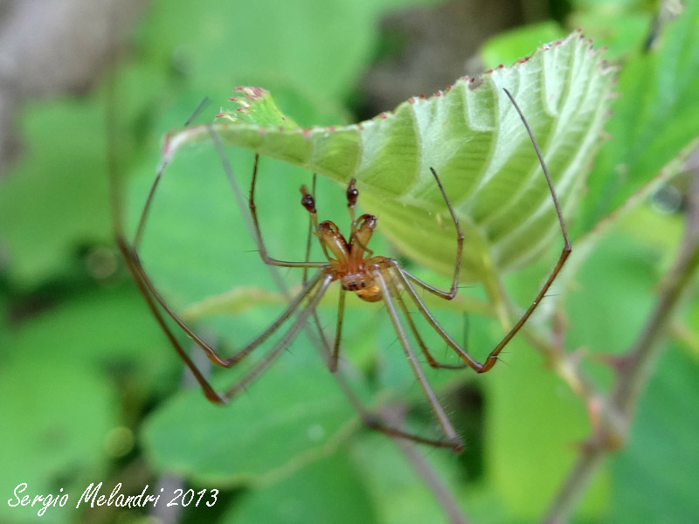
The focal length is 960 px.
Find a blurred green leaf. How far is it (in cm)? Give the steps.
Pixel: (252, 426)
Edge pixels: (148, 451), (349, 403)
Size in the image = sqrt((349 - 148)**2 + (451 - 403)**2) = 207 px
Real size ~ 1.5 cm
Depth = focal length * real size / size in the image = 960 * 1.5 / 207 = 7.0 cm
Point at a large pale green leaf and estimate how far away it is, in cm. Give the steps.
Pixel: (458, 155)
Edge pixels: (168, 155), (598, 145)
Size in the image = sqrt((598 - 168)**2 + (155 - 145)**2) = 430 px
Real size ~ 2.1 cm
Depth = focal length * real size / size in the image = 960 * 2.1 / 430 = 4.7 cm
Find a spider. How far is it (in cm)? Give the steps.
Pixel: (356, 281)
Edge pixels: (140, 288), (538, 302)
Size in the image = sqrt((538 - 140)**2 + (302 - 288)**2) = 398 px
Real size ~ 2.5 cm
Depth = focal length * real size / size in the image = 960 * 2.5 / 398 = 6.0 cm
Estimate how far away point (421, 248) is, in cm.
5.4
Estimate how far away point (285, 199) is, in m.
0.075
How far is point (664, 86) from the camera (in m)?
0.056
